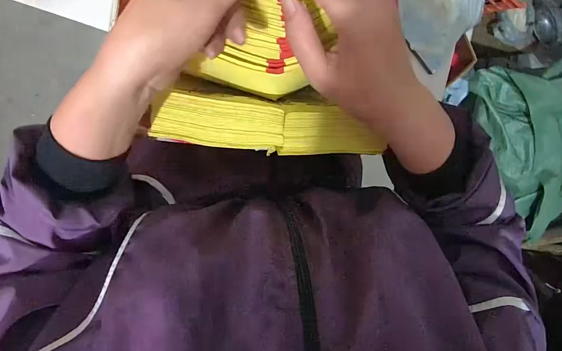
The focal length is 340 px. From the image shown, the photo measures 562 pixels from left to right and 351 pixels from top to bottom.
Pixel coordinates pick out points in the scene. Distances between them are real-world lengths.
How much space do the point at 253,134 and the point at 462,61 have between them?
68.4cm

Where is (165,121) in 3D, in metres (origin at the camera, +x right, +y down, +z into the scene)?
(-0.095, -0.044, 0.266)

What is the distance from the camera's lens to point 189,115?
0.268 m

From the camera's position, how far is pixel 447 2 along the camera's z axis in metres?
0.397

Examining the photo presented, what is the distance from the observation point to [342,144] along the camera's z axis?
0.301m

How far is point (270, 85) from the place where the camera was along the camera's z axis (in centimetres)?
29.1

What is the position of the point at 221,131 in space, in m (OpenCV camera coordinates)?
(-0.049, -0.037, 0.278)

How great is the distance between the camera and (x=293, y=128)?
0.290 metres

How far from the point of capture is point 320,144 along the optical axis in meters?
0.298

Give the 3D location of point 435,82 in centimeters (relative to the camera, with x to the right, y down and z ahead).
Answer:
(24.0, -12.8, 46.2)

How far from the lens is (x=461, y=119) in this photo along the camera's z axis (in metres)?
0.301

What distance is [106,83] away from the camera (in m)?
0.175

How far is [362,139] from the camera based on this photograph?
0.299m
